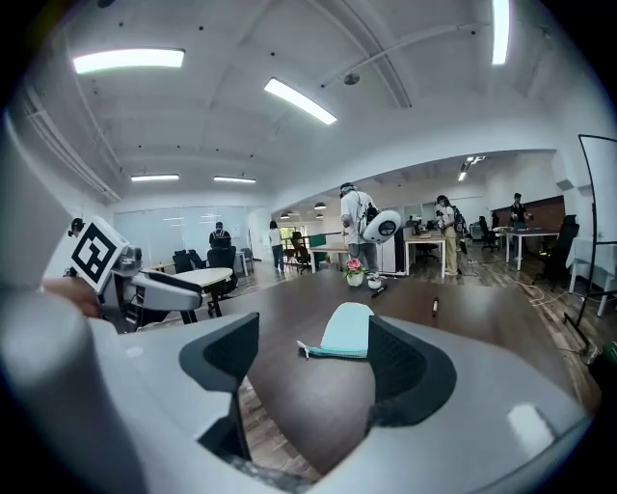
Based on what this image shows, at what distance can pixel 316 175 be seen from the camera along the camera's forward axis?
3.697 meters

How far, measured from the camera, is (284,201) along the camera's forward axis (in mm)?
4829

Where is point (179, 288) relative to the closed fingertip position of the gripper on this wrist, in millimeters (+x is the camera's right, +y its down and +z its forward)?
(-169, 6, 44)

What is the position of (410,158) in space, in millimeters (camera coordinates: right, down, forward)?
(1766, -1544, 2080)

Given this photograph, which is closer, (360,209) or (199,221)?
(360,209)

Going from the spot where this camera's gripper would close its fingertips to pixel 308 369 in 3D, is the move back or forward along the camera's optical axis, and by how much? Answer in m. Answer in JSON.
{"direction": "forward", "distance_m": 0.160}

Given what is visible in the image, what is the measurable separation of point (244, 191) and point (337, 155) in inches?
138.55

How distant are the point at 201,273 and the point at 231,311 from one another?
4.148 feet

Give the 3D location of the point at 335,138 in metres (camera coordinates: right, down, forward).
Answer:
(0.577, -2.612, 3.075)

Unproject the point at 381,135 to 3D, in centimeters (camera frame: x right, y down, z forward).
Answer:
(139.4, -218.7, 233.4)

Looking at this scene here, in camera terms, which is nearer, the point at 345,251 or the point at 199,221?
the point at 345,251

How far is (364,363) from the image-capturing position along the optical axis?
0.262 m

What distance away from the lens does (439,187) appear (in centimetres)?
349.6

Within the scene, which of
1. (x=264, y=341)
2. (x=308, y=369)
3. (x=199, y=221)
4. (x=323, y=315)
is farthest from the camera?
(x=199, y=221)

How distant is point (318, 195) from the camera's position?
3902 millimetres

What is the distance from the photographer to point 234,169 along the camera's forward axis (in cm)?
422.5

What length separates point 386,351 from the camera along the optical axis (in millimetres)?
61

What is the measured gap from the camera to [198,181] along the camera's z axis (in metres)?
3.844

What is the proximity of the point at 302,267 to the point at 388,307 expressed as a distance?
375.8cm

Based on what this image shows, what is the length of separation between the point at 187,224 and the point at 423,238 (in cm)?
608.6

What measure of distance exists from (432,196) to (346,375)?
541.9 cm

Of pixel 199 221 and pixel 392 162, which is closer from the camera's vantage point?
pixel 392 162

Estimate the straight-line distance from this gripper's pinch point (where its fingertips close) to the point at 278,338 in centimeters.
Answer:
37.1

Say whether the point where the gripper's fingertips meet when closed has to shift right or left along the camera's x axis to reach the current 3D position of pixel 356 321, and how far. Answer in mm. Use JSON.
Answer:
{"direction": "right", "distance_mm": 137}

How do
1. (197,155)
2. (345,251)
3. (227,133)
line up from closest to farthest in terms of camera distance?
(345,251) < (227,133) < (197,155)

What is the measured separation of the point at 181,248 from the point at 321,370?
5061mm

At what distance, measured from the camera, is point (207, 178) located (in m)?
4.044
